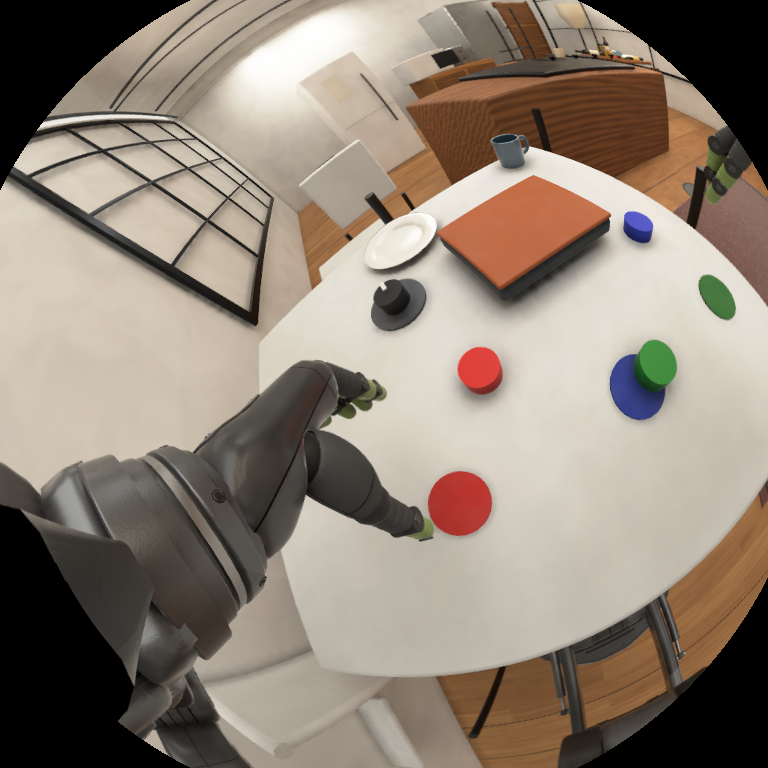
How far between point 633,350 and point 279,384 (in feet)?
1.202

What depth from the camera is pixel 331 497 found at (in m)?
0.096

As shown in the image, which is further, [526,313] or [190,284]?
[190,284]

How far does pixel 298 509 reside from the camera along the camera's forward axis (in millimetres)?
79

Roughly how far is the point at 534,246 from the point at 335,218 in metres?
1.275

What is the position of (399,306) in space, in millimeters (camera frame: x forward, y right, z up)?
(411, 25, 127)

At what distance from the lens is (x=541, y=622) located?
163 mm

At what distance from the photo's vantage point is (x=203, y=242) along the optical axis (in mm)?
1111

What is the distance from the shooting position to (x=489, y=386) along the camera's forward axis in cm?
28.8

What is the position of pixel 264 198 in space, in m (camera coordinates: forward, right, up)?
(2.623, -1.620, 2.514)

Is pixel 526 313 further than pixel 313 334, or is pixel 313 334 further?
pixel 313 334

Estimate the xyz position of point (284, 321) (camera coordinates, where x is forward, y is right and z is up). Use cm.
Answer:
(66.2, -27.3, 17.1)

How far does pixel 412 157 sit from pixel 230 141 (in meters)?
2.829

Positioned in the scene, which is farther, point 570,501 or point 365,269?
point 365,269

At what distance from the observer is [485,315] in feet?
1.125

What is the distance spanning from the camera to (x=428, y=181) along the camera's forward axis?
6.262ft

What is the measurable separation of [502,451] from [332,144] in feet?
15.660

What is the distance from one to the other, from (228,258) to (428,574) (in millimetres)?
1758

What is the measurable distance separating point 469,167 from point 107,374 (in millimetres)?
2048

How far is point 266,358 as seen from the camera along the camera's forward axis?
0.647m

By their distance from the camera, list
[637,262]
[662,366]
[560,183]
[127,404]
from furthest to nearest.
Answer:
[127,404], [560,183], [637,262], [662,366]

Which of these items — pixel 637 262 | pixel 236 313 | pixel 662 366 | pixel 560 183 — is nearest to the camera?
pixel 662 366

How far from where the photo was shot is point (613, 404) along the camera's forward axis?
212 mm
